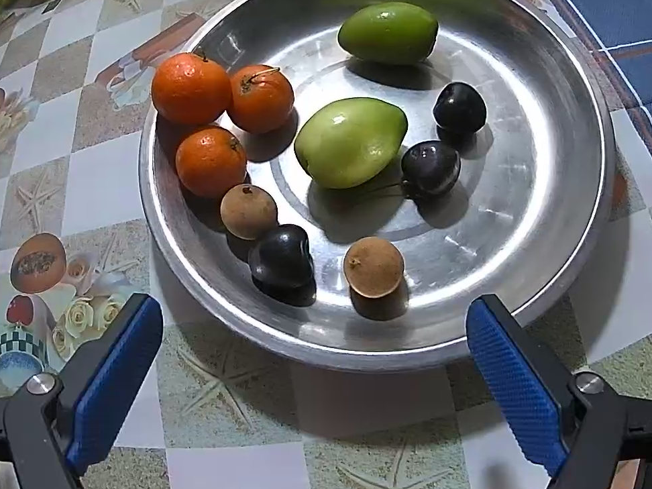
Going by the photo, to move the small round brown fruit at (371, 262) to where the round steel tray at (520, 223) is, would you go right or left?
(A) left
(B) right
(B)
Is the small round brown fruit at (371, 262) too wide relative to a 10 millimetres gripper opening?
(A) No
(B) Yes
(B)
